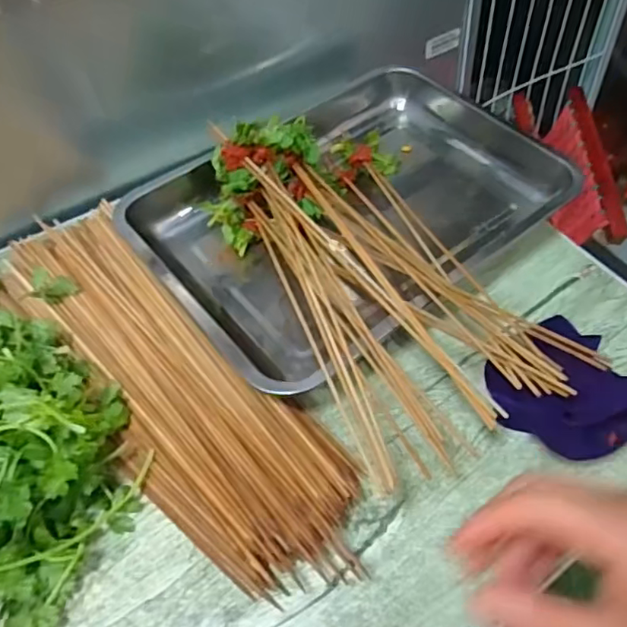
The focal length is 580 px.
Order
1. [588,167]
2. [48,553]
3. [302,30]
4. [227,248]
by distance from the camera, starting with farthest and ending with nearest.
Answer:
[588,167] → [302,30] → [227,248] → [48,553]

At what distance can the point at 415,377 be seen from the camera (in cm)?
48.6

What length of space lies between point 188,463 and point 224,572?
82mm

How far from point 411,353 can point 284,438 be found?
13.5 cm

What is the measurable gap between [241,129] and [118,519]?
0.34 metres

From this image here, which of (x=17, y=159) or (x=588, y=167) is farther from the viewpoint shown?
(x=588, y=167)

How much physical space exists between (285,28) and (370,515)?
20.66 inches

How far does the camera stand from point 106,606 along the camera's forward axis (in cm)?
40.6

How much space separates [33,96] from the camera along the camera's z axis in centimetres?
69.1

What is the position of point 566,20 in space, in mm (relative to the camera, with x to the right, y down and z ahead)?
(409, -472, 899)

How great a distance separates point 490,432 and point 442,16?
57.9 cm

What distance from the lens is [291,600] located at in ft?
1.29

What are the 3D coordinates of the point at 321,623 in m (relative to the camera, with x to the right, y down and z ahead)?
(0.006, 0.205, 0.385)

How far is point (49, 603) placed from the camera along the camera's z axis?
40.4cm

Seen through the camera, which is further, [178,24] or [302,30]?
[302,30]

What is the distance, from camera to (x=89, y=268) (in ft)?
1.88

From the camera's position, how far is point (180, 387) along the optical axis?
1.595ft

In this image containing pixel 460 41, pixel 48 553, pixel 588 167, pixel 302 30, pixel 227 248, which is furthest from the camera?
pixel 588 167

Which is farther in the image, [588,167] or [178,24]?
[588,167]

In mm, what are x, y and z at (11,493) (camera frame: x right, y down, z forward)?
(-194, 118, 404)

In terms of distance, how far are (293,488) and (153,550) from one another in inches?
4.20

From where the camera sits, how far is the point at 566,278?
0.54 metres

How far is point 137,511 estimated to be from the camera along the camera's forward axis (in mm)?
443
